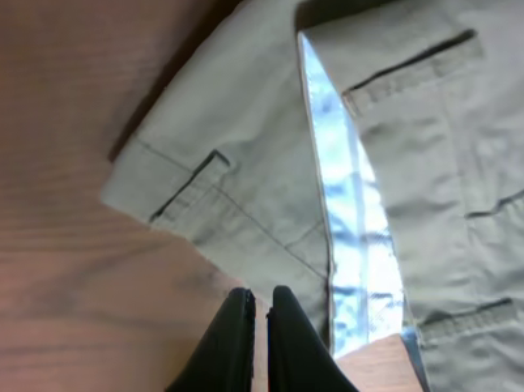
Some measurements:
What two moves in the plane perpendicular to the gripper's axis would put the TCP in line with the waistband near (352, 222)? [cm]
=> right 4.9 centimeters, then down 4.7 centimeters
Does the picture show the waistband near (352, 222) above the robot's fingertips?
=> yes
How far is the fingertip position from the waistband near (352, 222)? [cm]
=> approximately 12.1 centimeters
